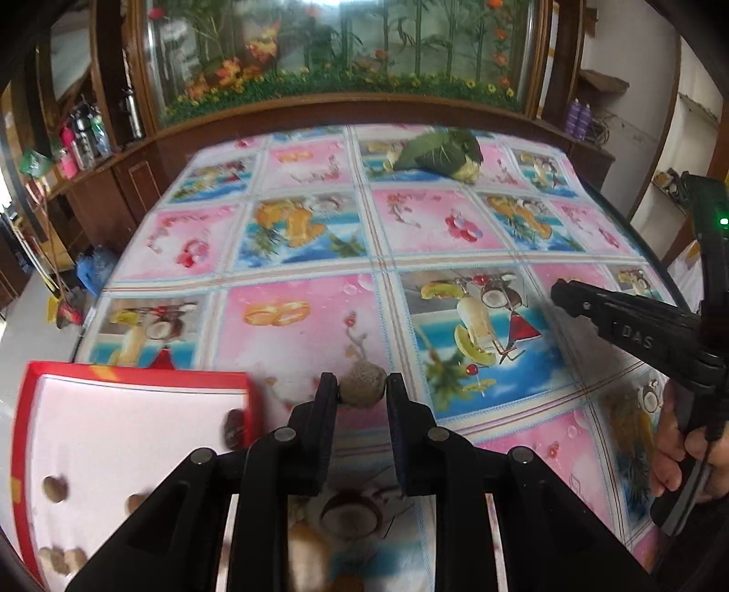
> Find the depth of point (565, 209).
345 millimetres
> Point (339, 273) — depth?
238 millimetres
> What distance is point (505, 482) from the camera at?
61 millimetres
> Which sits further from the lens, point (275, 432) or point (311, 153)?
point (311, 153)
> Tell me the distance from the viewpoint to point (585, 295).
144 millimetres
> dist point (352, 538) to point (311, 153)?
466 millimetres
> What is the direct line distance between point (505, 482) and point (565, 209)?
455 millimetres
